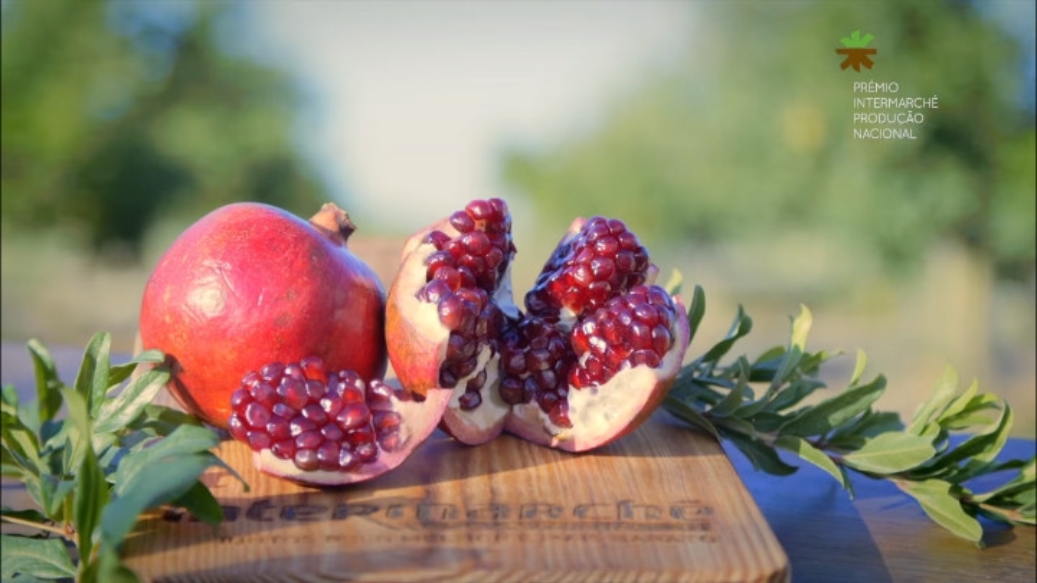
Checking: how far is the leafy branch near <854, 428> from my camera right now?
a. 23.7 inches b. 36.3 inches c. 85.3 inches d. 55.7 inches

a

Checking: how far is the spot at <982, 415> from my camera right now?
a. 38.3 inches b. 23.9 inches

b

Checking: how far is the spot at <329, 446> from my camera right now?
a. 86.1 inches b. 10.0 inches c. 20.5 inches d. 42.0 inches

c

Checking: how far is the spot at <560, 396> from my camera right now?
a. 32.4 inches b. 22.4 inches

b

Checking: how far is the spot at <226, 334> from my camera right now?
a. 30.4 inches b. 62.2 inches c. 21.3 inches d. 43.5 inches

c

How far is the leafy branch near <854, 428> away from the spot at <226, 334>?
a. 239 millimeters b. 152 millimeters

a

